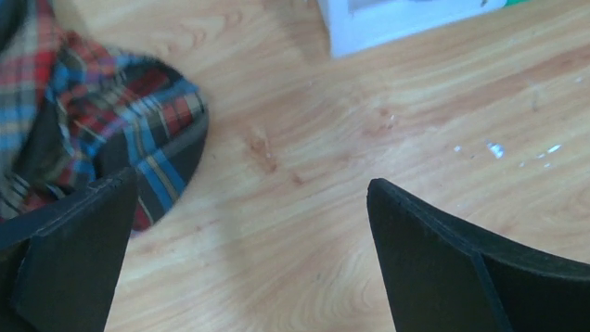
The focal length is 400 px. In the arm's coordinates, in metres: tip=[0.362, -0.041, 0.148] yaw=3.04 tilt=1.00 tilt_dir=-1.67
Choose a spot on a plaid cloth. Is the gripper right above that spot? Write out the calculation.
Plaid cloth: at (7, 110)
Where the gripper would land: (255, 185)
Error right in the picture ≈ -0.135 m
Error up in the picture ≈ 0.038 m
Picture right, in the arm's axes = (cos(yaw), sin(yaw)) = (cos(3.04), sin(3.04)) = (-0.995, 0.101)
Picture up, in the arm's axes = (-sin(yaw), cos(yaw)) = (-0.101, -0.995)
Move = error right * picture right + error up * picture up = -0.135 * (-0.995, 0.101) + 0.038 * (-0.101, -0.995) = (0.130, -0.051) m
Goal = tip + move = (0.362, -0.041) + (0.130, -0.051) = (0.492, -0.092) m
Length of the move = sqrt(0.130^2 + (-0.051)^2) = 0.140 m
Lined up (within 0.02 m)? 0.140 >= 0.02, so no
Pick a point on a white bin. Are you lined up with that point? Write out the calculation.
White bin: at (370, 16)
Where the gripper would land: (255, 185)
Error right in the picture ≈ 0.070 m
Error up in the picture ≈ 0.105 m
Picture right, in the arm's axes = (cos(yaw), sin(yaw)) = (cos(3.04), sin(3.04)) = (-0.995, 0.101)
Picture up, in the arm's axes = (-sin(yaw), cos(yaw)) = (-0.101, -0.995)
Move = error right * picture right + error up * picture up = 0.070 * (-0.995, 0.101) + 0.105 * (-0.101, -0.995) = (-0.080, -0.097) m
Goal = tip + move = (0.362, -0.041) + (-0.080, -0.097) = (0.282, -0.138) m
Length of the move = sqrt((-0.080)^2 + (-0.097)^2) = 0.126 m
Lined up (within 0.02 m)? 0.126 >= 0.02, so no
